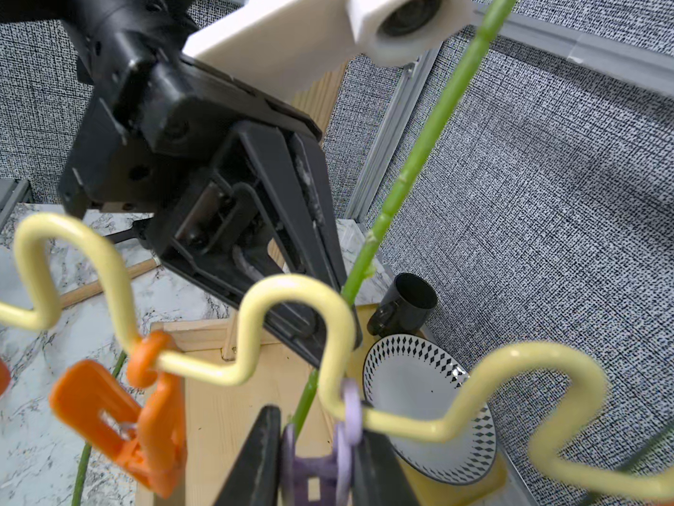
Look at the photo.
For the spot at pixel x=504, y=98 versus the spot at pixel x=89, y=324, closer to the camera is the spot at pixel x=89, y=324.
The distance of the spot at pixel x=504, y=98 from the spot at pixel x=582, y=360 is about 597 millimetres.
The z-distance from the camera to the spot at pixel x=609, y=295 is 439 millimetres.
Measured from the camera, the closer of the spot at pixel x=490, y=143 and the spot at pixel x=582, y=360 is the spot at pixel x=582, y=360.
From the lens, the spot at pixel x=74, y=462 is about 325 millimetres away.
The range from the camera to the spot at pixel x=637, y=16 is 408 millimetres.
